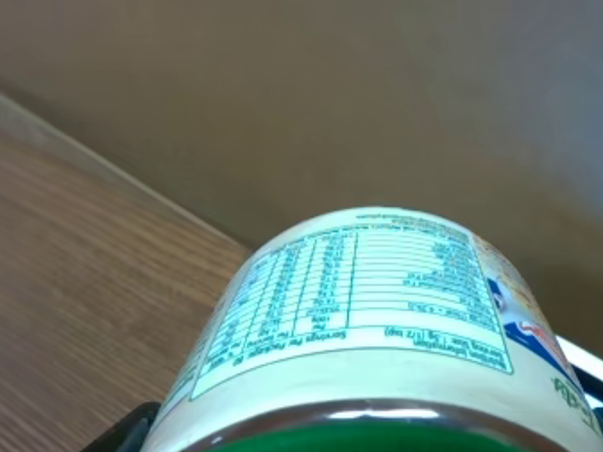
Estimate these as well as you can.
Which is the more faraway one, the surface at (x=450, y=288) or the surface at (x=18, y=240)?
the surface at (x=18, y=240)
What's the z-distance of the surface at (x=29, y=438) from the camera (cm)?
around 30cm
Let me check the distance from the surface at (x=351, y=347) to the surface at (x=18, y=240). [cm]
around 39cm
